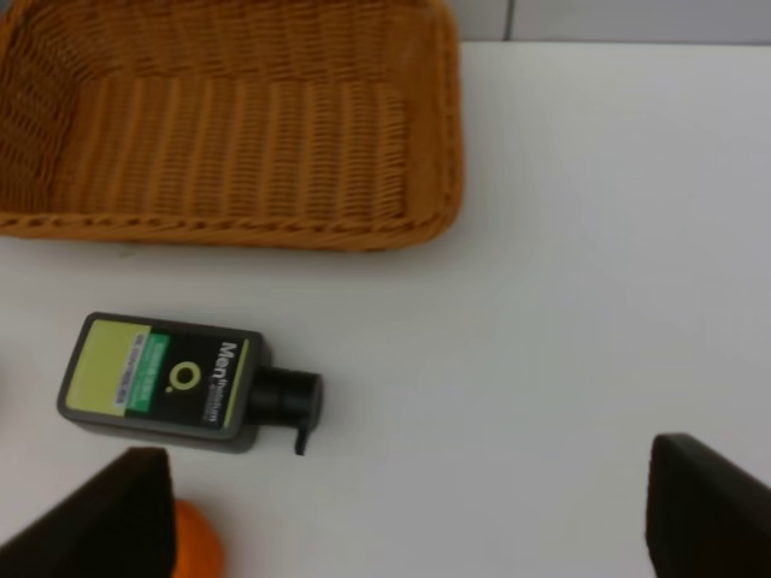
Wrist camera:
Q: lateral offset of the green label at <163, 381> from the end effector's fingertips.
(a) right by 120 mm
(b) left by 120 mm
b
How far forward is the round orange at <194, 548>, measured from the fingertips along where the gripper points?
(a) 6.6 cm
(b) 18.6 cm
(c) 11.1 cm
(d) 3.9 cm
b
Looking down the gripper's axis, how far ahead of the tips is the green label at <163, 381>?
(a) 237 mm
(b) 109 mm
a
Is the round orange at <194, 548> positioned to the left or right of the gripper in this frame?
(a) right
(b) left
b
